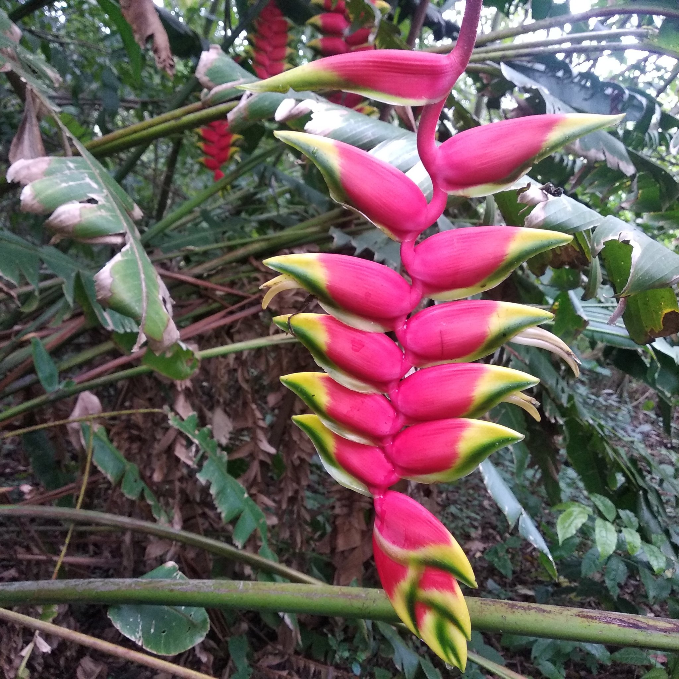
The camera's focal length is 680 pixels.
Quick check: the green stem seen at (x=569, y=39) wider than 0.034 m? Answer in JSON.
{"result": false}
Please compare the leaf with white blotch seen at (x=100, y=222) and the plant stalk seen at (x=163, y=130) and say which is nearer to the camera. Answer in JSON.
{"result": "leaf with white blotch"}
